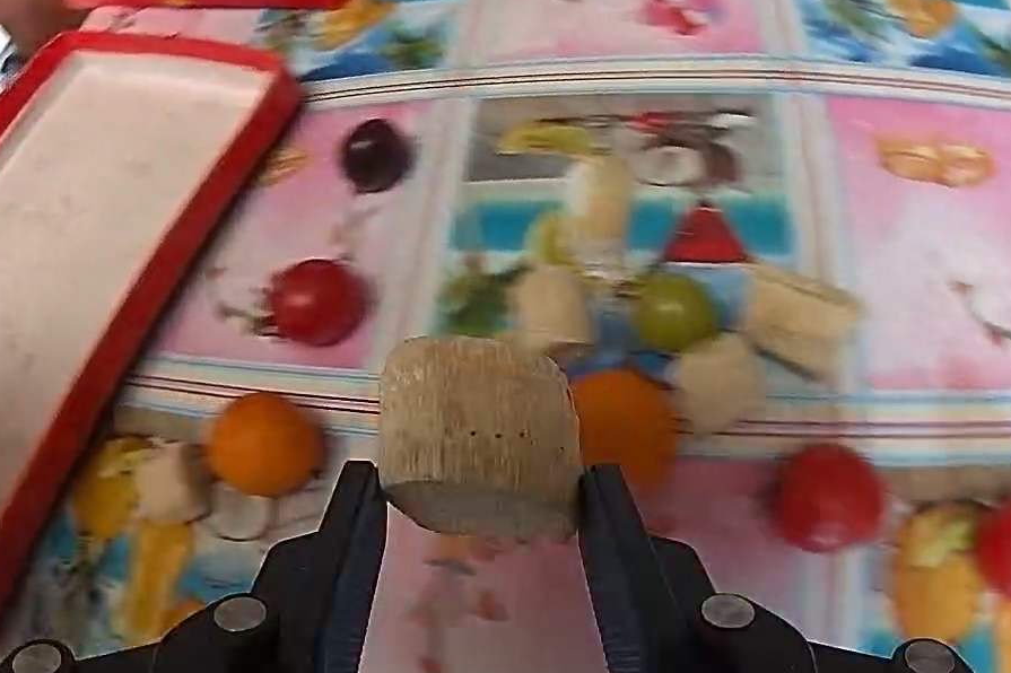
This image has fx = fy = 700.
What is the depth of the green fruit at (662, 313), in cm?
20.7
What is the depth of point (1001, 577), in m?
0.14
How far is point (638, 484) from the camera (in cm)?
18.3
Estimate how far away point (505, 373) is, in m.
0.12
